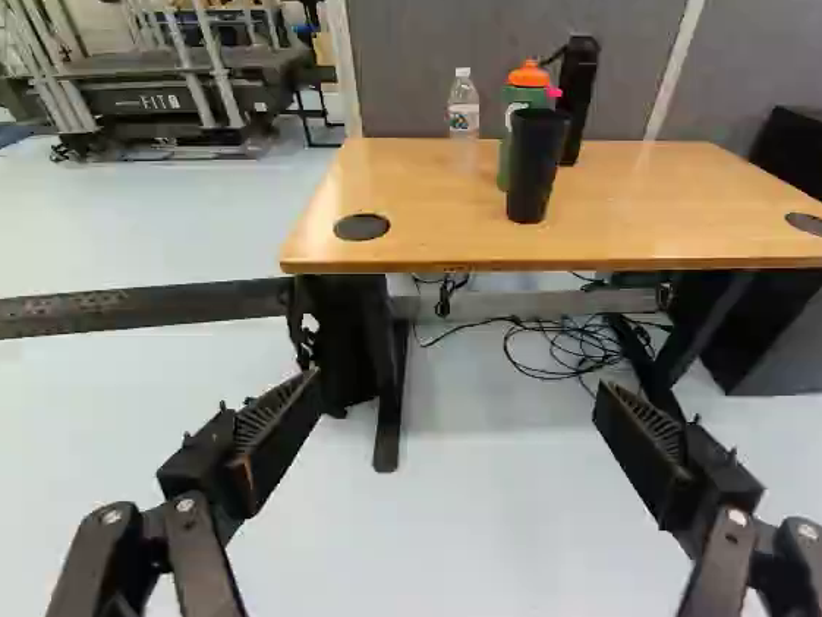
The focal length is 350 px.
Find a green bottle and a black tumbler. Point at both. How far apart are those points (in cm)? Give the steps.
Green bottle: at (526, 85), depth: about 59.5 cm
Black tumbler: at (539, 129), depth: about 51.2 cm
Offset across the image: about 11.7 cm
Depth offset = 59.5 - 51.2 = 8.3 cm
Total distance = sqrt(offset across the image^2 + depth offset^2) = sqrt(11.7^2 + 8.3^2) = 14.3 cm
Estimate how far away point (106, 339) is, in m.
1.36
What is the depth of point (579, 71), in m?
0.72
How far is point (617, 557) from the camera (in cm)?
84.7
